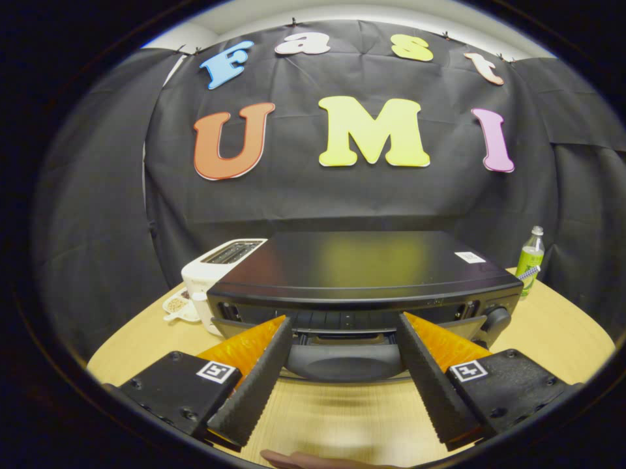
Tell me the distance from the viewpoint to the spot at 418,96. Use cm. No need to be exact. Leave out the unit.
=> 54
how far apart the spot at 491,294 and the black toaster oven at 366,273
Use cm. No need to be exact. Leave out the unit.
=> 13
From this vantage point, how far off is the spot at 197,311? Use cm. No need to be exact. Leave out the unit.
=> 31
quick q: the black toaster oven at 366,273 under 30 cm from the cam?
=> yes
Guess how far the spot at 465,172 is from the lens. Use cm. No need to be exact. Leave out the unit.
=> 52
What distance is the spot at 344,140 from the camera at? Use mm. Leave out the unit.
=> 581
